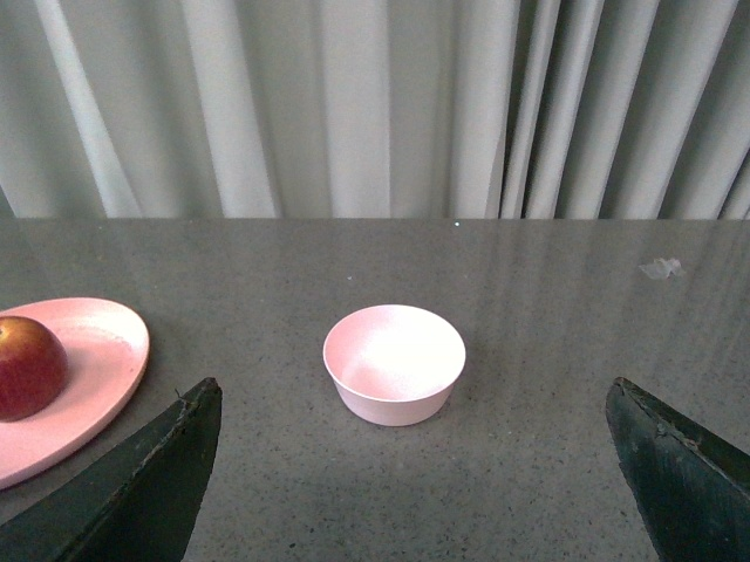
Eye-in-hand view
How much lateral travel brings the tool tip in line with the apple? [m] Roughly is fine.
For the apple: 0.29m left.
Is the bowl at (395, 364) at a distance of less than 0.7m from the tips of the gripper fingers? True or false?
True.
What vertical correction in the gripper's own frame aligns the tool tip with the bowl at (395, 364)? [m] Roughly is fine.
Move 0.22m down.
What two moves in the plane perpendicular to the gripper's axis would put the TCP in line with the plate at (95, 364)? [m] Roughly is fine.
Move 0.27m left and 0.21m down.
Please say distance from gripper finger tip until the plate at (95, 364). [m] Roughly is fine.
I'd put it at 0.44m.
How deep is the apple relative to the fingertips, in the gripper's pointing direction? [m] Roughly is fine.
0.21m from the fingertips.
